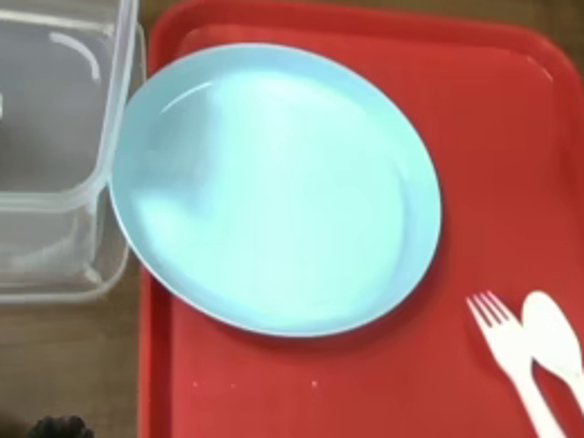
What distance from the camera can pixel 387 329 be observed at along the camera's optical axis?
0.41m

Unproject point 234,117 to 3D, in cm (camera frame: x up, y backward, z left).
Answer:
(6.1, -45.7, 3.2)

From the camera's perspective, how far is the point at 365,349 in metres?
0.41

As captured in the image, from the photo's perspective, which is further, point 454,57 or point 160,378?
point 454,57

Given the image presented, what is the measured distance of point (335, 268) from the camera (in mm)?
422

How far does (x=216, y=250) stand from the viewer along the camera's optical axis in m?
0.42

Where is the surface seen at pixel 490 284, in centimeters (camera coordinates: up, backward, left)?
(-4.0, -43.4, -12.2)

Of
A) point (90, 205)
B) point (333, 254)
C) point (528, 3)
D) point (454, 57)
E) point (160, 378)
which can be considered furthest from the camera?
point (528, 3)

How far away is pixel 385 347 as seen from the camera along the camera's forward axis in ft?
1.33

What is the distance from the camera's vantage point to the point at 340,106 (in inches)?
18.70

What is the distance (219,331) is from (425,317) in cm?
11.5

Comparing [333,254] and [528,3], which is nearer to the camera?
[333,254]

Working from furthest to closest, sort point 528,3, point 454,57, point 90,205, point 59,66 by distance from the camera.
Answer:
point 528,3, point 454,57, point 59,66, point 90,205

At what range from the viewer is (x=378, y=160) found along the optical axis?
461mm

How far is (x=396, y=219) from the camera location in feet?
1.45

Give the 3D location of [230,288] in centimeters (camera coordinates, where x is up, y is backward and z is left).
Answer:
(-3.7, -40.6, 3.0)

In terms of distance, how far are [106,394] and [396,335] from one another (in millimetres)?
150

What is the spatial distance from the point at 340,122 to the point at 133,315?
0.17m

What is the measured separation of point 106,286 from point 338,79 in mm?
189

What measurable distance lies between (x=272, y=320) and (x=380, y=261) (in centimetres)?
7.3

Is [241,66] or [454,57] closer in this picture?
[241,66]

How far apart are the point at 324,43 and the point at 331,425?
256mm

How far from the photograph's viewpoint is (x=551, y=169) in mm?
482
